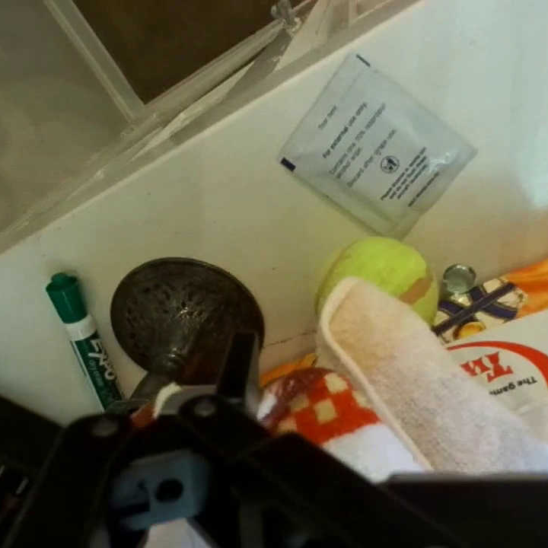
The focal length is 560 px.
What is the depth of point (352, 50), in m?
0.255
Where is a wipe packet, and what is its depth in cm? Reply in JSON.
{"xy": [380, 144], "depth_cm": 27.6}
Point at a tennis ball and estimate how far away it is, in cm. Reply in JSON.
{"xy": [382, 266], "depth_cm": 25.4}
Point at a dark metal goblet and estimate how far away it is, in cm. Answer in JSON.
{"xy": [184, 315], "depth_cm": 31.7}
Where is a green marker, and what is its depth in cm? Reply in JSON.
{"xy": [81, 338], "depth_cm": 32.9}
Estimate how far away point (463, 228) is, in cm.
29.4
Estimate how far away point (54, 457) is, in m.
0.099
